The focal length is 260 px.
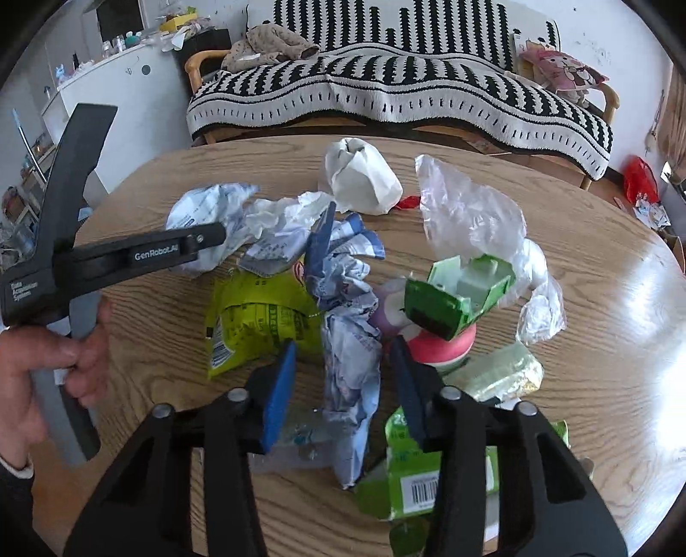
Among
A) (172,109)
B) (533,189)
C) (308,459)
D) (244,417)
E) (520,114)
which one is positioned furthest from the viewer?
(172,109)

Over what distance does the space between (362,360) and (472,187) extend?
0.490 ft

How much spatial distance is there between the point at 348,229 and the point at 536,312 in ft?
0.45

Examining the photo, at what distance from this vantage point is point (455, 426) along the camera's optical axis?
0.06m

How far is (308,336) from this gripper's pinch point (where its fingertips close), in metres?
0.02

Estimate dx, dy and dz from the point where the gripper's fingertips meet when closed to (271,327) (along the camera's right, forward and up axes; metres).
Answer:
(-0.039, 0.001, 0.013)

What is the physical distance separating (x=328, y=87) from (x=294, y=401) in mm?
825

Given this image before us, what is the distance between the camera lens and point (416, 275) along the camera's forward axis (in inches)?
7.54

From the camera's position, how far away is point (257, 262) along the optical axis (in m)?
0.14

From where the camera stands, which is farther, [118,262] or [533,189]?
[533,189]

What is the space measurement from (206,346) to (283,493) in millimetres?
116

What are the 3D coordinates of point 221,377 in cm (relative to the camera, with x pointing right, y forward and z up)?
(-8.3, 15.6, -6.5)

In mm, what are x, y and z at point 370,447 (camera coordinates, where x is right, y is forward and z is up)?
(15, 127, -94)

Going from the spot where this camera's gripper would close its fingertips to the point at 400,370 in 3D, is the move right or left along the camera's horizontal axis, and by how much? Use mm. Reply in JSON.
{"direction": "right", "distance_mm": 21}

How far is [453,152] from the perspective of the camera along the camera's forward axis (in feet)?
0.96

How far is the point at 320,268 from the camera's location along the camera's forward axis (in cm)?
11.7

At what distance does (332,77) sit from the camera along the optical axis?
62.0 centimetres

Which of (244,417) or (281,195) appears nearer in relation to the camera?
(244,417)

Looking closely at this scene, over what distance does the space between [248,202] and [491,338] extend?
0.859 ft

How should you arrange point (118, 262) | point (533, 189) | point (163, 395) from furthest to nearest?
point (533, 189) > point (163, 395) > point (118, 262)

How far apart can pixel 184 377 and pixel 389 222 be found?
8.25 inches

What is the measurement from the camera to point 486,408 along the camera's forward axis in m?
0.07

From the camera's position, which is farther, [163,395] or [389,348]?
[163,395]

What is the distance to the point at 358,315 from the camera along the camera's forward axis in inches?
4.58

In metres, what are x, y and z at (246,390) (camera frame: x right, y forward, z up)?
(-0.033, 0.079, -0.037)

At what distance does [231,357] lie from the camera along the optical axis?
13.7cm

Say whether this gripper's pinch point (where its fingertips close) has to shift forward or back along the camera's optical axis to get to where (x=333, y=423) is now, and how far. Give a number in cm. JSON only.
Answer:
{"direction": "back", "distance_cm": 2.9}
